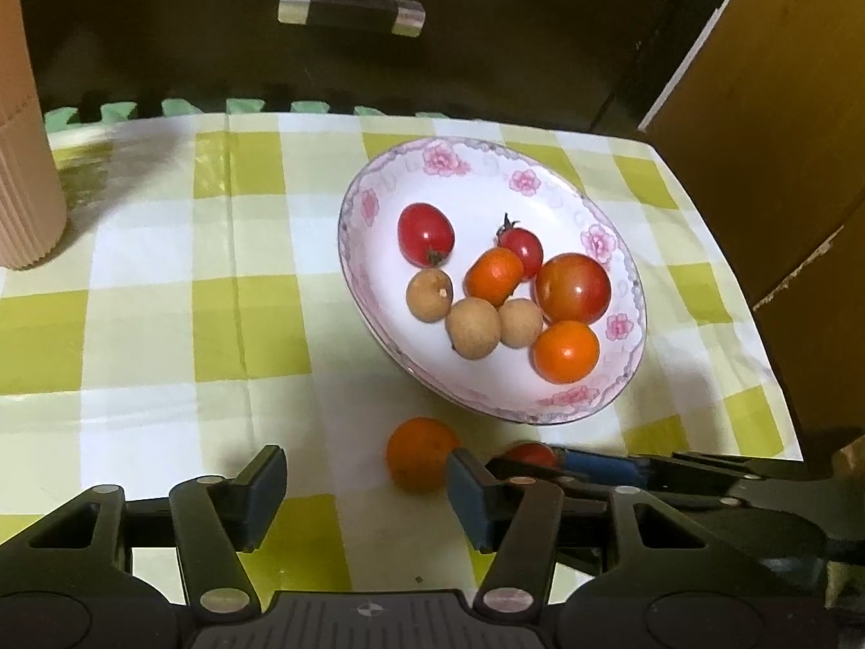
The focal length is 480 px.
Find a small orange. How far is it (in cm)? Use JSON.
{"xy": [420, 453], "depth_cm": 19.6}
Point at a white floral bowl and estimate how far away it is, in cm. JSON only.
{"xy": [365, 203], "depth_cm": 24.6}
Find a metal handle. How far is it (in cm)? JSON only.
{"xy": [352, 10], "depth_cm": 23.6}
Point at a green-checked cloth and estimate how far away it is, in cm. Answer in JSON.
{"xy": [146, 331], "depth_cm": 21.4}
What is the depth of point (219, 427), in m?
0.20
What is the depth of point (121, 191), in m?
0.24
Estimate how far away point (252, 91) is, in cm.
29.3
